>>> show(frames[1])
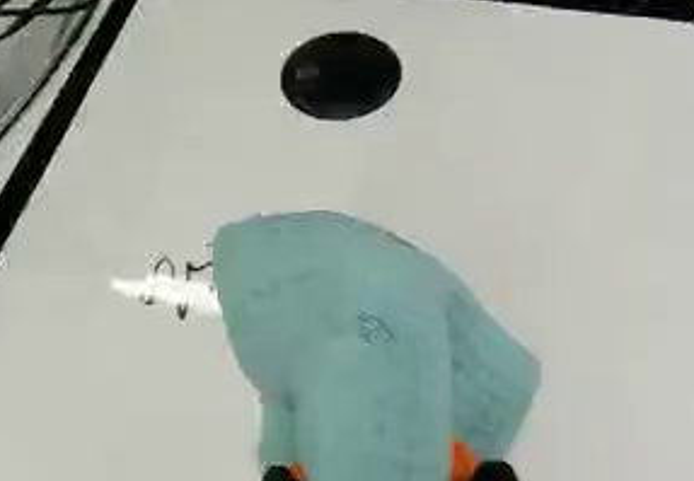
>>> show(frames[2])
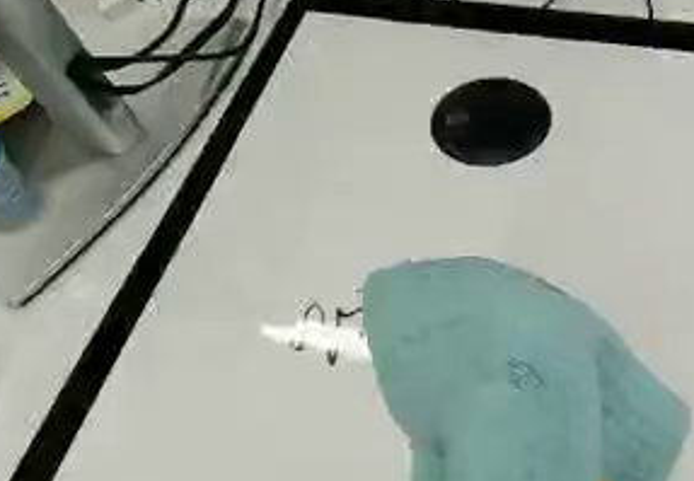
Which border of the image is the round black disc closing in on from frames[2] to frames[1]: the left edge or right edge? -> left edge
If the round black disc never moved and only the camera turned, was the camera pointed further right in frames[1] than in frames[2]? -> yes
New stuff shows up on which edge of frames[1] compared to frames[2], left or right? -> right
